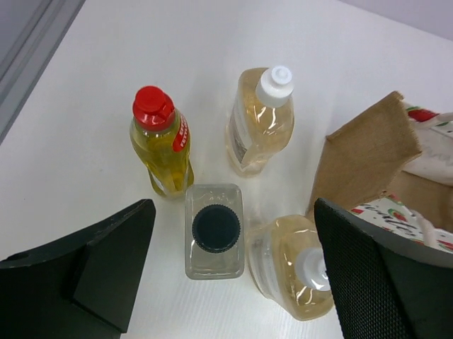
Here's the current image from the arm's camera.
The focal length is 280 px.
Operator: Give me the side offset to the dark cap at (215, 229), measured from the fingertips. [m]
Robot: About 0.011 m to the left, I think.
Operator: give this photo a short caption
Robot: bottles and an open box on a white table
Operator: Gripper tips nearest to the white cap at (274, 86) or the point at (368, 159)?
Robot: Pretty sure it's the white cap.
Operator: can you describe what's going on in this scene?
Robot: a gripper with two black fingers is over a white surface holding a few bottles with different coloured caps. an open cardboard box sits off to the right, and one clear container with a dark round top is between the fingers.
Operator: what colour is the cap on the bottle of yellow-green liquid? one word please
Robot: red
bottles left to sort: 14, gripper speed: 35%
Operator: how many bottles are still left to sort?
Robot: 14 bottles
